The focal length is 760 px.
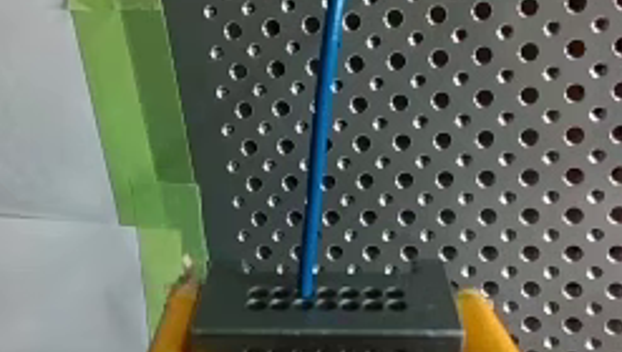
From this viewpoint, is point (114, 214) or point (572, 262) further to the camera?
point (114, 214)

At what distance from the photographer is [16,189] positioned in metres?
0.44

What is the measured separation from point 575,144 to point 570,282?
0.237 ft

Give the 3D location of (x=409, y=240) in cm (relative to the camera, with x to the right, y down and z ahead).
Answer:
(5.1, 3.3, 39.2)

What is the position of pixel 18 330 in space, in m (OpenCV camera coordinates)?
(-0.187, 0.099, 0.484)

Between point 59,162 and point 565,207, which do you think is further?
point 59,162

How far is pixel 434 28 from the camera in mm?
354

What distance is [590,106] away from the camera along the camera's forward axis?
0.35 metres

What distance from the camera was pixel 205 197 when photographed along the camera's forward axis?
41.2 centimetres

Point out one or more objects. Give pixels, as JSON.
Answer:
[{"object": "connector", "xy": [328, 318]}]

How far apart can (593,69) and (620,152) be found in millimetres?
42

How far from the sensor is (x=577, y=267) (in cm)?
37.5

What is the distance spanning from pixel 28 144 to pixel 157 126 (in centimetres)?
8.1

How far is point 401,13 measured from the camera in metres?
0.36

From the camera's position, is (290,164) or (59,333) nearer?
(290,164)

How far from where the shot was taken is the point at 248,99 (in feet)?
1.27

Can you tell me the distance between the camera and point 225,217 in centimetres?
41.3

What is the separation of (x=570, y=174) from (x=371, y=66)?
0.11m
